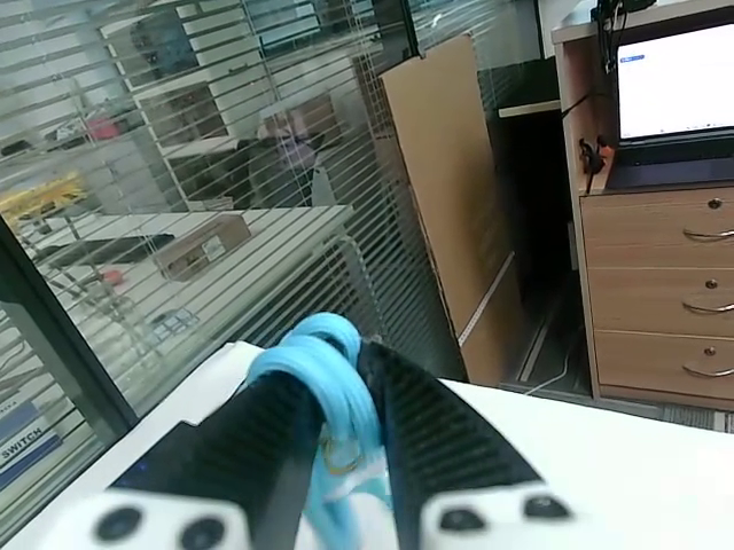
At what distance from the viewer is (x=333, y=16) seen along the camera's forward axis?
3.301 ft

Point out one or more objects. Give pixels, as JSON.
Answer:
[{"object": "blue strap", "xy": [313, 353]}]

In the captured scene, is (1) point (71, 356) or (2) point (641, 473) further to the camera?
(1) point (71, 356)

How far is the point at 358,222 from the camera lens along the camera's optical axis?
111.3cm

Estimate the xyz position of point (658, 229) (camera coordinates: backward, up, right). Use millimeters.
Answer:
(-1126, 99, 609)

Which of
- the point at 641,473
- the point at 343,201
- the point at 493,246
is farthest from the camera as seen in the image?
the point at 493,246

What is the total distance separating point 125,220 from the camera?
719mm

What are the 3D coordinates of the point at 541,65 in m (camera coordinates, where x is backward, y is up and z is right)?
(-1.785, 0.721, 0.564)

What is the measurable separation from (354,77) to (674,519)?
94.1 cm

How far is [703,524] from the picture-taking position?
386 millimetres

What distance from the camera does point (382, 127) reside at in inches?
45.40

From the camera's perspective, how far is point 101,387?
2.179ft

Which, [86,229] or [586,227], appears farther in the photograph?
[586,227]

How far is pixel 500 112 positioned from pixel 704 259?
68.4 centimetres

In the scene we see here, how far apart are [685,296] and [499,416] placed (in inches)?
34.16

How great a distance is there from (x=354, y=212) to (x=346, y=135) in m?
0.159

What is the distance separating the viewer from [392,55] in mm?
1165

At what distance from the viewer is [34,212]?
2.049 feet
